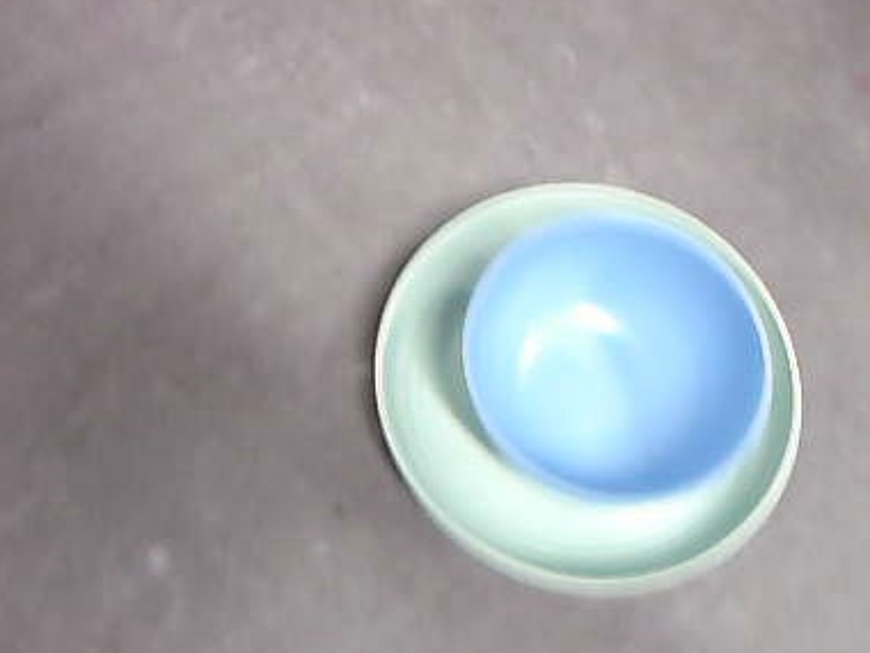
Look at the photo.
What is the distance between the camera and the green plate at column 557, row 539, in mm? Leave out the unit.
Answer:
471
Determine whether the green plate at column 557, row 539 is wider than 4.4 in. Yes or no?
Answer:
yes
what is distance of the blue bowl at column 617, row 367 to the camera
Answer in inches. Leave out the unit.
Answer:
19.9
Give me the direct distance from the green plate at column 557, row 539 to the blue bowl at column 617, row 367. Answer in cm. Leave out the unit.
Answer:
9.3
